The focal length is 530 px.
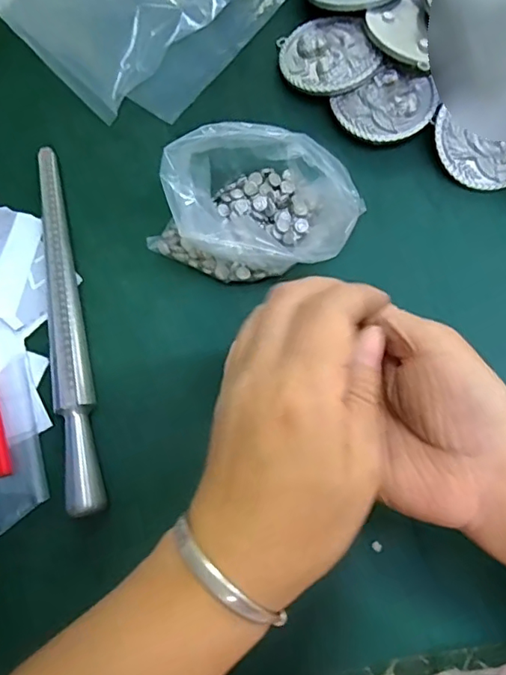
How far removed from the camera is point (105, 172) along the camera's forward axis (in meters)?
0.365

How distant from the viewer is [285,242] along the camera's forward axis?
0.328 meters

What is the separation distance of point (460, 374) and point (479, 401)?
0.013 meters

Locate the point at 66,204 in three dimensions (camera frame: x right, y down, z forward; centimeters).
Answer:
(-12.6, -9.0, 35.7)

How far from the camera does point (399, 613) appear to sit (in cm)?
29.6

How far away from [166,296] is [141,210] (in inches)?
2.54

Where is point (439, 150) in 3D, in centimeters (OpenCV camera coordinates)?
(12.8, -12.8, 36.4)

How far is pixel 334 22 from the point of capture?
0.390 m

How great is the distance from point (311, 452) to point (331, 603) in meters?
0.164

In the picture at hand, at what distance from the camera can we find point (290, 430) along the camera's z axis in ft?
0.588

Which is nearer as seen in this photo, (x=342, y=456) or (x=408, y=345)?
(x=342, y=456)

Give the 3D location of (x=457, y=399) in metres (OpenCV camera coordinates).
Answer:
(0.083, 0.025, 0.216)

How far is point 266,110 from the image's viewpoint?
0.382m

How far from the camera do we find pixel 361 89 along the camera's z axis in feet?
1.223

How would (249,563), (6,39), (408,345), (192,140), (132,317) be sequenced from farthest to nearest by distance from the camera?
1. (6,39)
2. (132,317)
3. (192,140)
4. (408,345)
5. (249,563)

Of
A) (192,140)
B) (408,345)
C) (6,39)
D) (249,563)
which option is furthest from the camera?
(6,39)

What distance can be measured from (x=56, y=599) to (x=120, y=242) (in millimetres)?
218

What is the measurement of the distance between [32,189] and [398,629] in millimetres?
355

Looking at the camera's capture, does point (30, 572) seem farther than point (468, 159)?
No

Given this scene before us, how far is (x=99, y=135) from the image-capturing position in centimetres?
37.1

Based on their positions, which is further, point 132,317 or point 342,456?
point 132,317

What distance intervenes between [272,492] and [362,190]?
253 mm

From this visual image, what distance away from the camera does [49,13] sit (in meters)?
0.386
